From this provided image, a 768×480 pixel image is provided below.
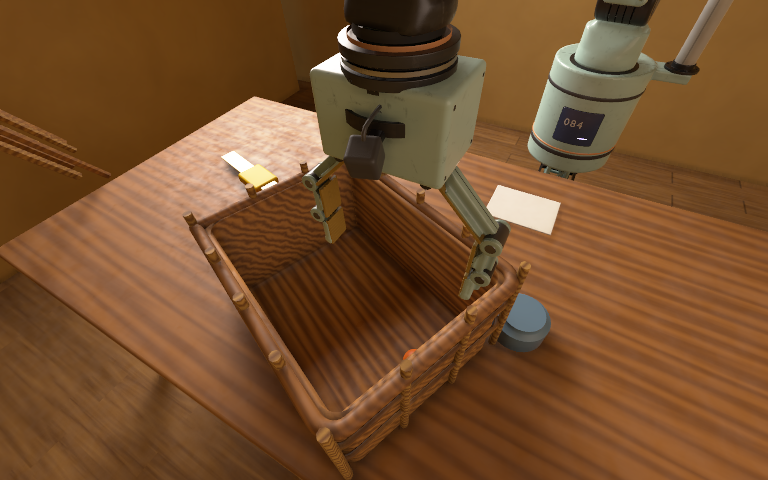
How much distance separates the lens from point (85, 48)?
1.81 m

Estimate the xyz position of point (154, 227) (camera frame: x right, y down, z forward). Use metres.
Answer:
(-0.640, -0.035, 0.960)

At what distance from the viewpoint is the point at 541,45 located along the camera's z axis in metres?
2.25

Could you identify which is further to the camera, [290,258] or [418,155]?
[290,258]

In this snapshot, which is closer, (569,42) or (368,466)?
(368,466)

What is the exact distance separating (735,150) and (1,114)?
3483 mm

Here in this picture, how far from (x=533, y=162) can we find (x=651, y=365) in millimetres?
1984

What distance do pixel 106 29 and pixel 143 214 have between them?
1.58 meters

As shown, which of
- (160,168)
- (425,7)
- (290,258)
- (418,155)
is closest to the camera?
(425,7)

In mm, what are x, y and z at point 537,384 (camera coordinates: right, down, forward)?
(287, 270, 644)

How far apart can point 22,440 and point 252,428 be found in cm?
141.8

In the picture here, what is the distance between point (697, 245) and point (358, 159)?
39.90 inches

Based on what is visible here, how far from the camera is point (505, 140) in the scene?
2602 millimetres

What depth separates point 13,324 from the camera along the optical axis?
1.66m

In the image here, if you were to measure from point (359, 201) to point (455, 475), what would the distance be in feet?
1.88

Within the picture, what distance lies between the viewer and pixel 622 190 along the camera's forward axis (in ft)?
7.15

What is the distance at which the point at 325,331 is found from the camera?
71.3cm

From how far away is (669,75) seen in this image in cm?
103.0

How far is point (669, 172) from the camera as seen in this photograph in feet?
7.50

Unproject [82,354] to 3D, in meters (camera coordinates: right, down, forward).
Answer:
(-1.353, 0.514, 1.546)

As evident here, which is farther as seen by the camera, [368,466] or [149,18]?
[149,18]

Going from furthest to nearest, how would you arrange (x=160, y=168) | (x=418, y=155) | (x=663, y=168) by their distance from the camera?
(x=663, y=168), (x=160, y=168), (x=418, y=155)

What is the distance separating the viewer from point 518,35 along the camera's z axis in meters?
2.28
